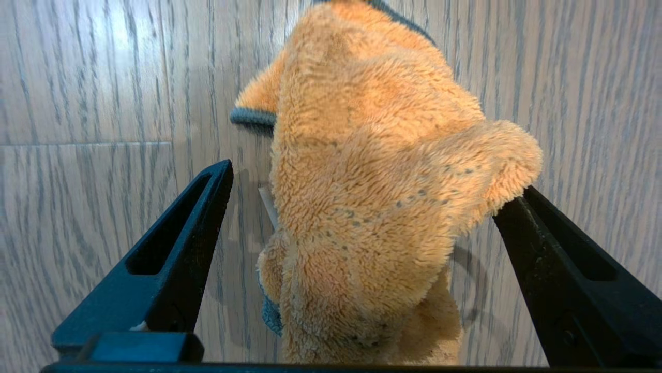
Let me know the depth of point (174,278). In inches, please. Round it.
3
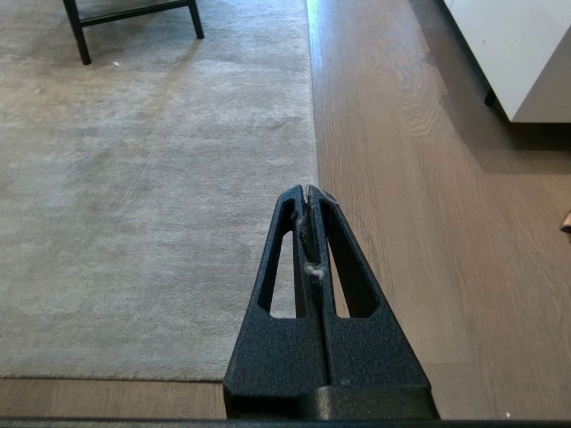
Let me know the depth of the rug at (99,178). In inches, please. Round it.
38
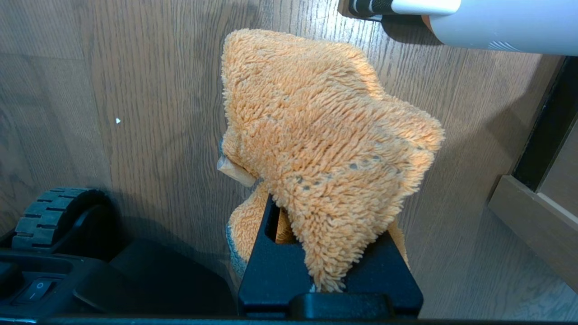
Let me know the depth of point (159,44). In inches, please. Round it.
15
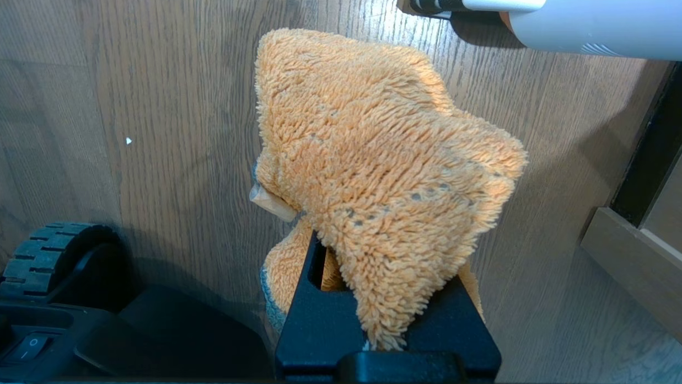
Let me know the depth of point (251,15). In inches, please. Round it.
14
